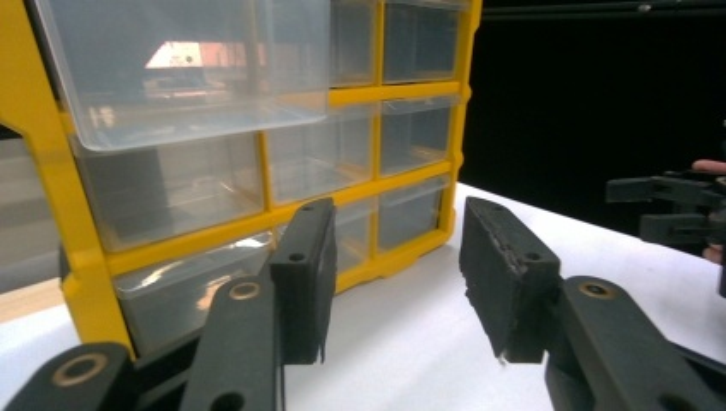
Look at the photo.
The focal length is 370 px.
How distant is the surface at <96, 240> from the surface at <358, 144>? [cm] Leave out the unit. 22.3
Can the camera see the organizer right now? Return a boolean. true
